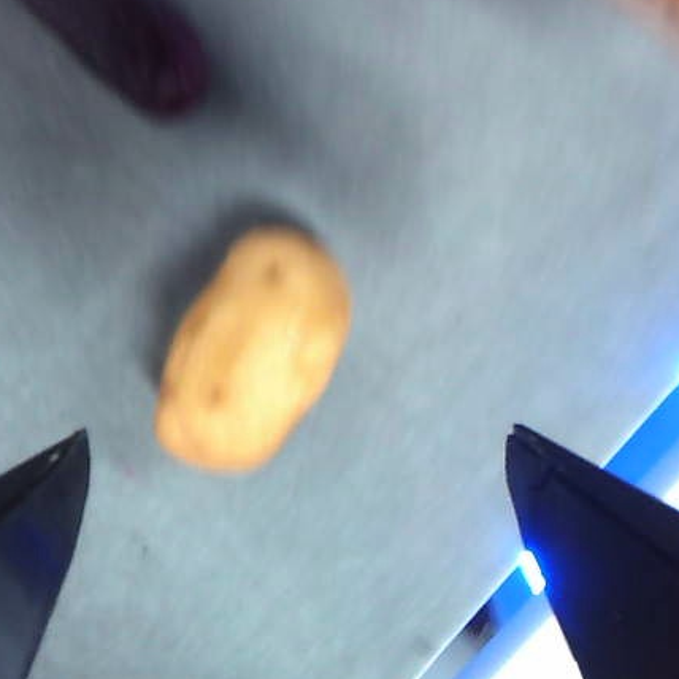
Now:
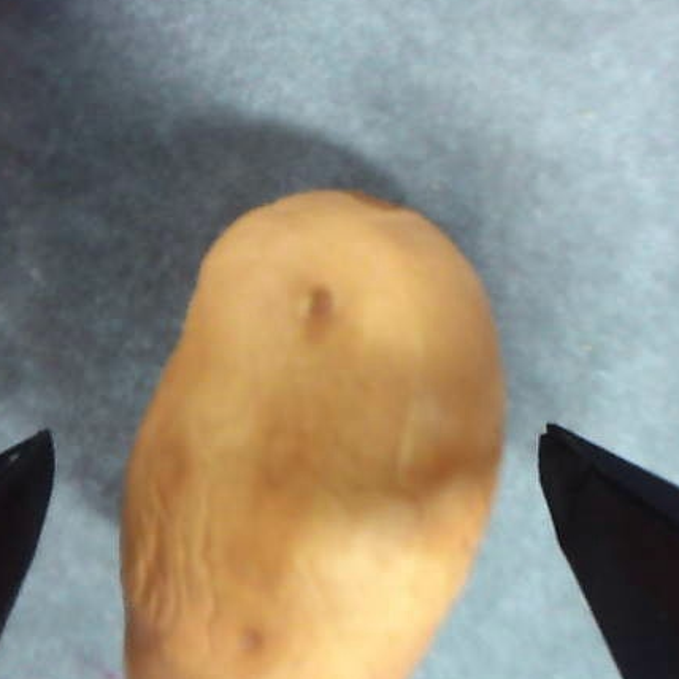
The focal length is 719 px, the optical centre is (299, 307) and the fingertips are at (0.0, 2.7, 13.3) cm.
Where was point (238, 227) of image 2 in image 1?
[248, 240]
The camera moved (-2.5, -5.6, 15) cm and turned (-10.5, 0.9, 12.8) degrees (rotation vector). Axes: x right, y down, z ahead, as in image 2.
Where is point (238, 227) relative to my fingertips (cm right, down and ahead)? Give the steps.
Same point in image 1: (248, 240)
Lens distortion: small
Without the rotation = (248, 240) rotated by (10.5, -0.9, -12.8) degrees = (206, 119)
Shift in y = 119 - 227 = -108 px
Pixels from centre = 119 - 307 = -188 px
Depth = (focal length * move down - pixels from centre * move ahead) / shift = (719 * (-5.6) - (-188) * 15) / (-108) = (-4026.4 - (-2820)) / (-108) = -1206.4 / (-108) = 11.2 cm
Right of the camera = (x - centre x) * depth / focal length = (238 - 299) * 11.2 / 719 = -1.0 cm
Down from the camera = (y - centre y) * depth / focal length = (227 - 307) * 11.2 / 719 = -1.2 cm
From the fingertips = (right, down, depth) - fingertips = (-1.0, -1.2, 11.2) - (0.0, 2.7, 13.3) = (-1.0, -3.9, -2.1) cm
Between the fingers? no
